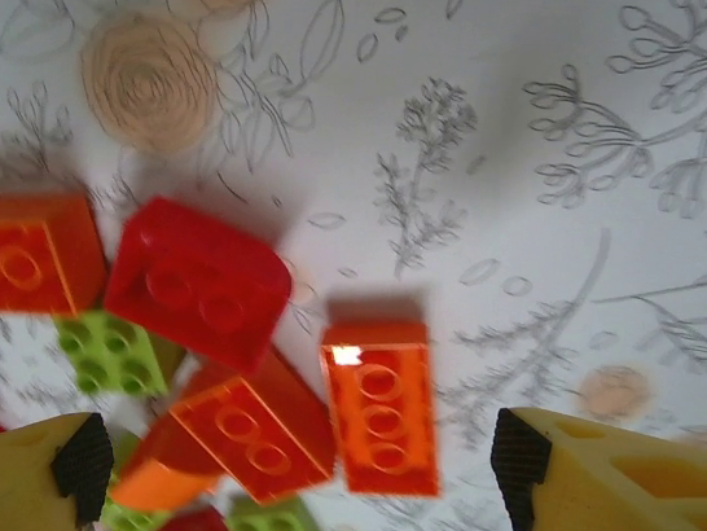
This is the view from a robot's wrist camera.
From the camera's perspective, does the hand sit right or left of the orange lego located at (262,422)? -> Right.
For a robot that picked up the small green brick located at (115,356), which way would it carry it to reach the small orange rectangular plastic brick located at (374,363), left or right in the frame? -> Right.
